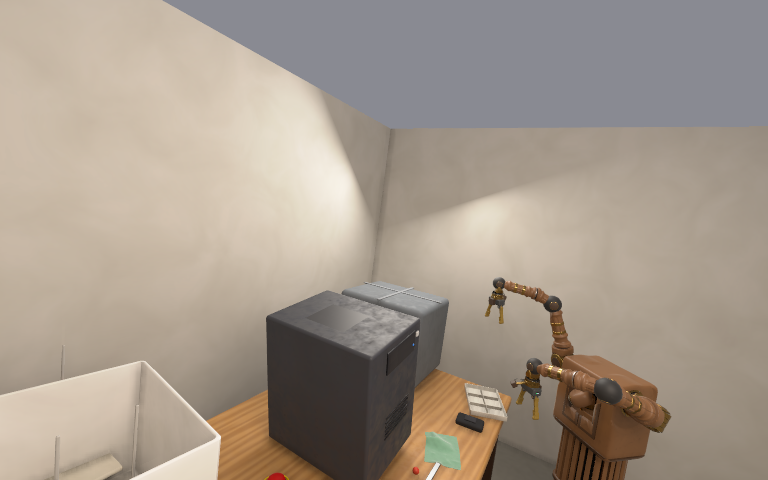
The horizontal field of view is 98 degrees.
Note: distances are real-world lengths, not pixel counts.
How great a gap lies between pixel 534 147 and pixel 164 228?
252.8 cm

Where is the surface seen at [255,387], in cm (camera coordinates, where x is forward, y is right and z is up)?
(227.1, -87.3, -100.2)

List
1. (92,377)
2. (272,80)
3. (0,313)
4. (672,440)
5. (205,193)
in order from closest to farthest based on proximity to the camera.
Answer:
1. (92,377)
2. (0,313)
3. (205,193)
4. (272,80)
5. (672,440)

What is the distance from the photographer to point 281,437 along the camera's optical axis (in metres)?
1.422

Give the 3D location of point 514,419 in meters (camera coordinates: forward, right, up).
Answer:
(2.711, 1.058, -1.456)

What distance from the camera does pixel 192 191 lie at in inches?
66.77

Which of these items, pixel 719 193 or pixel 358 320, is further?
pixel 719 193

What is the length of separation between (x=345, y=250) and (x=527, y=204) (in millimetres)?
1538

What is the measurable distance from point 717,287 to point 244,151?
300.2 centimetres

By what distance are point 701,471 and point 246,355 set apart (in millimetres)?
3019

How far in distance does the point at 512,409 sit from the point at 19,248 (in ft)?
10.194

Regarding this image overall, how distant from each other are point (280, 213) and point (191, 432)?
4.803 feet

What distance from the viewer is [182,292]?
68.28 inches

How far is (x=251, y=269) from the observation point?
2087mm

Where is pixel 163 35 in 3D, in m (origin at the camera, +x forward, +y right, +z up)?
(1.478, -0.975, 0.904)

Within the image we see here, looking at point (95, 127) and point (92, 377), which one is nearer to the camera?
point (92, 377)

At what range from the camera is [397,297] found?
2.174 meters

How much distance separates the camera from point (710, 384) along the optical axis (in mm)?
2118

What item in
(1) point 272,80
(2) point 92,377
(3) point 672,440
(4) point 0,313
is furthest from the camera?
(3) point 672,440

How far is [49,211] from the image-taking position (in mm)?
1251

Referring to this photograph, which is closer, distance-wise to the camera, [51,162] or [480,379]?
[51,162]

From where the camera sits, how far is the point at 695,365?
2152 millimetres

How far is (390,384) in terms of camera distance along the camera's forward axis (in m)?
1.248
